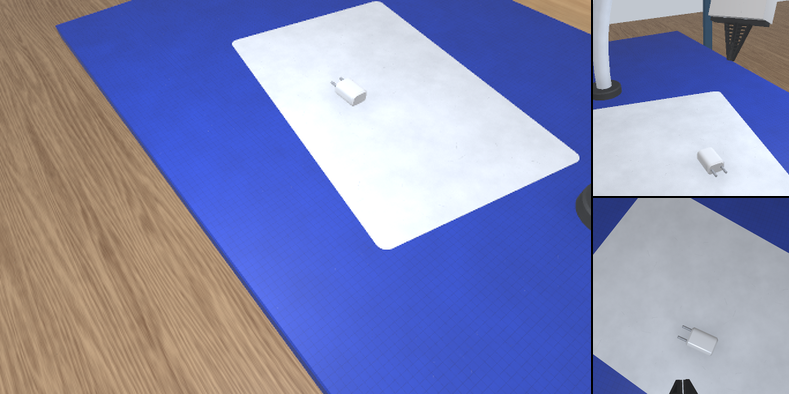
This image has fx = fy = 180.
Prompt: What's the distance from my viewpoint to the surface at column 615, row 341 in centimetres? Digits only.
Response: 32.1

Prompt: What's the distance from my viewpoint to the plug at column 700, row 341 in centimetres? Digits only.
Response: 29.7

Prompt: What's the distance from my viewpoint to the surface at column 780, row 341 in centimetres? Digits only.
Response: 32.0

